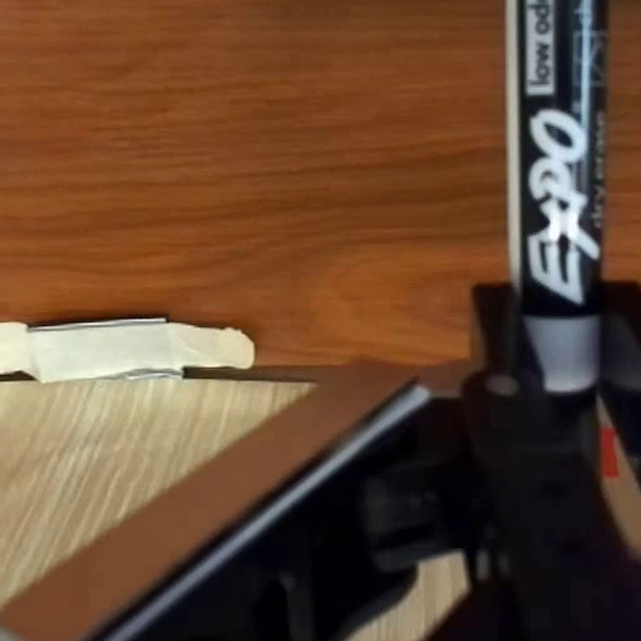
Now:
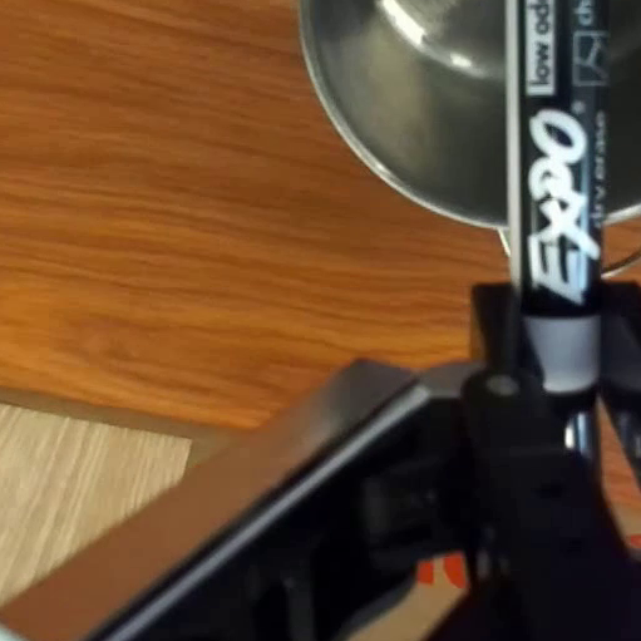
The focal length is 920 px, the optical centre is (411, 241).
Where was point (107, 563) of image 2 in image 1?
on the gripper
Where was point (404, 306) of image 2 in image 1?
out of view
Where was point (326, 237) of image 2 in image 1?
out of view
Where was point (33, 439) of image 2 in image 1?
hidden
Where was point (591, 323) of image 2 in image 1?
on the gripper
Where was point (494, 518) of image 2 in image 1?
on the gripper
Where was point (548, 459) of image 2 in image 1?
on the gripper
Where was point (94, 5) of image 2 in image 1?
out of view
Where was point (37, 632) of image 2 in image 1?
on the gripper
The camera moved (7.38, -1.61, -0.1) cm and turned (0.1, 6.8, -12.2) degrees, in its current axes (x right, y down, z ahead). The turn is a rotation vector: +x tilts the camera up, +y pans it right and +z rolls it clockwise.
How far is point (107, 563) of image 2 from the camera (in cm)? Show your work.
Same point in image 1: it moves with the camera, so can't triangulate
Estimated depth ≈ 9.2 cm
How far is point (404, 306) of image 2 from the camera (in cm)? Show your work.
Same point in image 1: out of view, so can't triangulate
Estimated depth ≈ 29.5 cm
